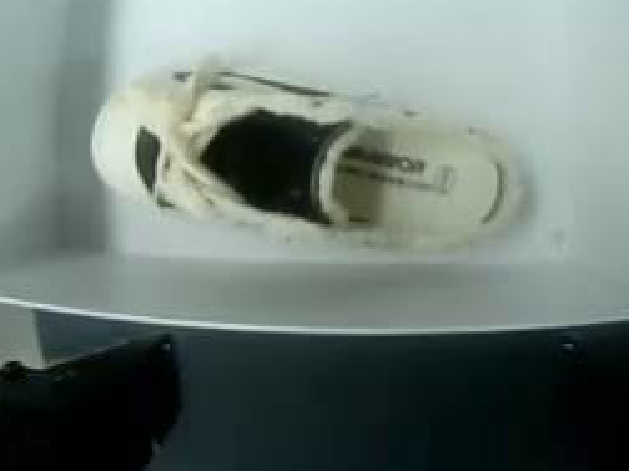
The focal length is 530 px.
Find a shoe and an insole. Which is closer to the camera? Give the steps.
Shoe: pixel (208, 143), depth ≈ 27.9 cm
Insole: pixel (408, 180), depth ≈ 31.7 cm
Comparison: 27.9 < 31.7
Closer to the camera: shoe
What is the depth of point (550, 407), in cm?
34.5
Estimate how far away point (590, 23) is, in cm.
30.4
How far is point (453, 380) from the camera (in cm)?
34.4
